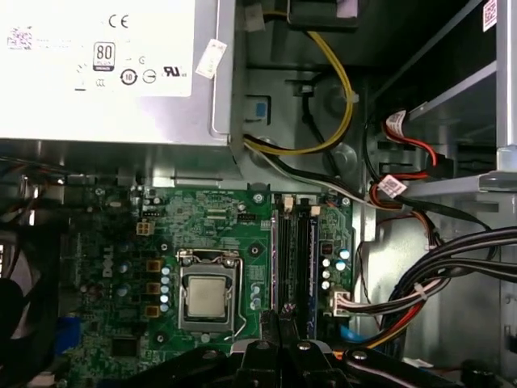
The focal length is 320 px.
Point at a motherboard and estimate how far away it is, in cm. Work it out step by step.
Position in the image: (174, 271)
Edge pixels: (68, 286), (351, 286)
Size in pixels = 351 − 68 = 283 px
Physical size ≈ 23.4 cm
Distance from the camera = focal length × physical size / size in pixels = 320 × 23.4 / 283 = 26.5 cm
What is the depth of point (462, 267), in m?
0.20
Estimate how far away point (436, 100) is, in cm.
18.1
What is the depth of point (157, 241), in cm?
26.6
